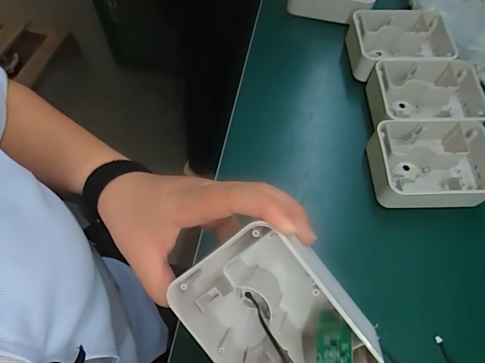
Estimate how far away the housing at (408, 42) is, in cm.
47.9
